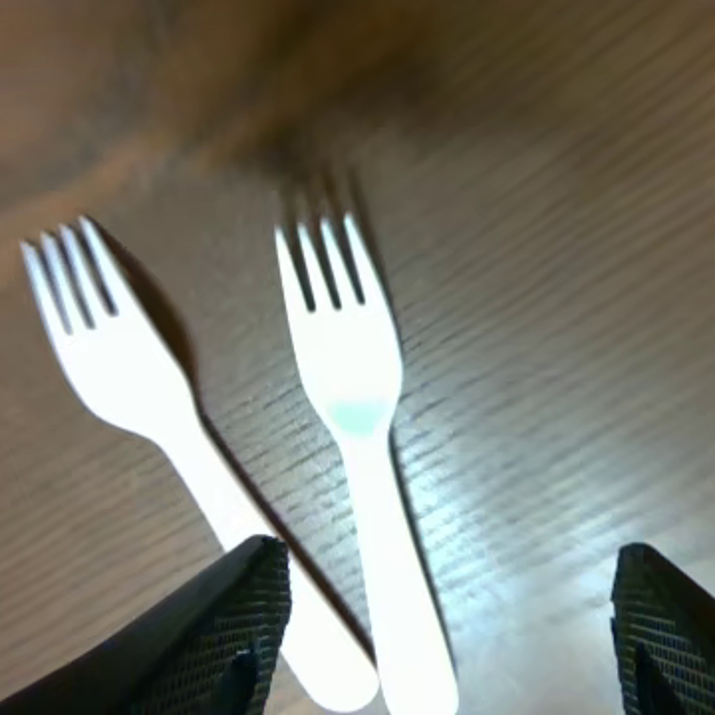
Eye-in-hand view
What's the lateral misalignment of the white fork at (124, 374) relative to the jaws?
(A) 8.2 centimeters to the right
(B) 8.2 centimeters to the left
(B) 8.2 centimeters to the left
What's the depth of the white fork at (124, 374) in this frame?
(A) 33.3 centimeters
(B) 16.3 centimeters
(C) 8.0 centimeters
(B) 16.3 centimeters
